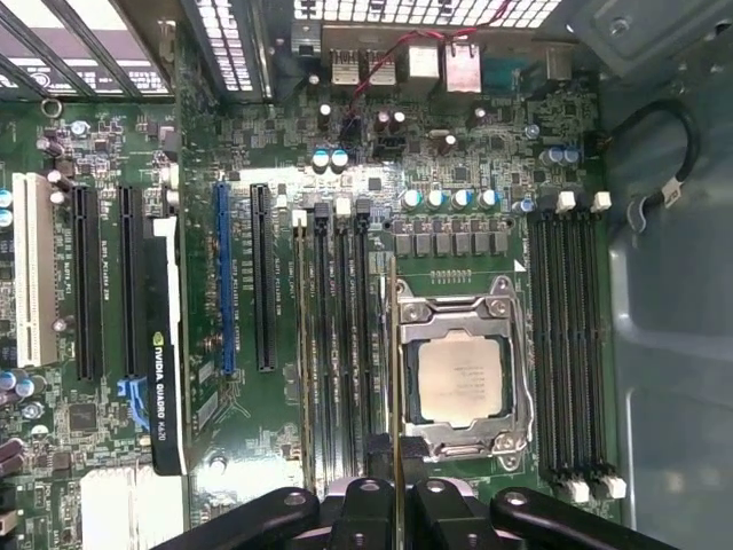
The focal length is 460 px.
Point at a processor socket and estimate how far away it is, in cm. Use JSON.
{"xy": [460, 377], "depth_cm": 22.8}
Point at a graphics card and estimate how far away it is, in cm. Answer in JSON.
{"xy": [160, 377], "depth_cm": 15.2}
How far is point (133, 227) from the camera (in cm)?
21.4
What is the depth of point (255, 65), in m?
0.191
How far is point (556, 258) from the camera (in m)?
0.241
